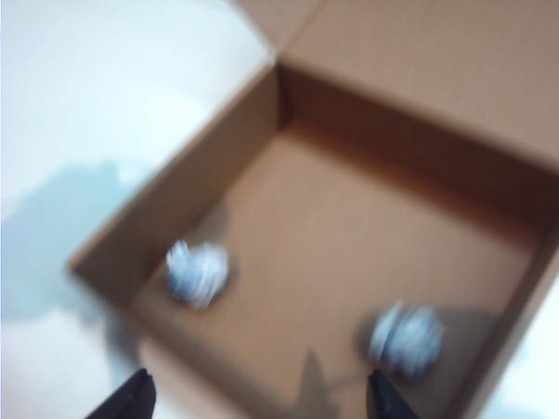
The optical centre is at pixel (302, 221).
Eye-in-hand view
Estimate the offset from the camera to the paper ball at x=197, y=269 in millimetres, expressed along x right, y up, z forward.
(-64, -29, 255)
